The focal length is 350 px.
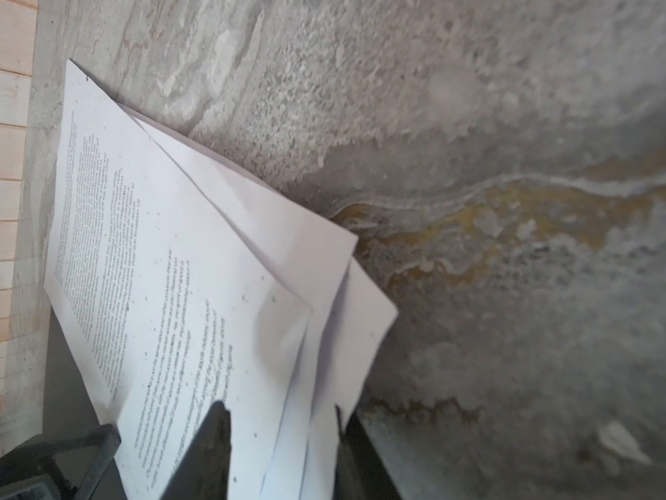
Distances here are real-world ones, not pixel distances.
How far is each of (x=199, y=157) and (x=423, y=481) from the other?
0.129 metres

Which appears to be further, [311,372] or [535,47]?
[311,372]

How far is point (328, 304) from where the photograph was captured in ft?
0.361

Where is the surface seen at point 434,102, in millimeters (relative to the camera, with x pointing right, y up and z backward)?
(23, 33, -86)

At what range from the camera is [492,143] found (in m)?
0.081

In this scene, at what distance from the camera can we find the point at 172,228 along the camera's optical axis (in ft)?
0.522

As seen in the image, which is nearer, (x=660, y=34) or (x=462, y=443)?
(x=660, y=34)

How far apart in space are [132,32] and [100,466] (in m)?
0.254

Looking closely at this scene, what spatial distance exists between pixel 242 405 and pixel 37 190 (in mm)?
355

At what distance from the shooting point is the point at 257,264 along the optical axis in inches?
4.95

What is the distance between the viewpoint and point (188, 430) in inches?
6.46

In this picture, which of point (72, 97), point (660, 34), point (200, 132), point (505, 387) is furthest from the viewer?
point (72, 97)

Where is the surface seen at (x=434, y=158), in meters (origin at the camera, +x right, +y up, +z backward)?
(0.023, 0.021, -0.088)

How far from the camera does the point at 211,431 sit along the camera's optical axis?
0.261 feet

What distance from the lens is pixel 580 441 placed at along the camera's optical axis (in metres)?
0.080

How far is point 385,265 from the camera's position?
99 millimetres

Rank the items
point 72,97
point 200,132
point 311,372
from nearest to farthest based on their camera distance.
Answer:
point 311,372
point 200,132
point 72,97

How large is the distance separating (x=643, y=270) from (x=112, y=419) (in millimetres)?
274

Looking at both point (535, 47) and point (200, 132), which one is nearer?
point (535, 47)

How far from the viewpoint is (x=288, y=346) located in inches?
4.74

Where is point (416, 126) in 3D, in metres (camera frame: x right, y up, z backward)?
(0.020, 0.029, -0.090)

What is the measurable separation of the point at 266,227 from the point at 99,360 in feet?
0.663
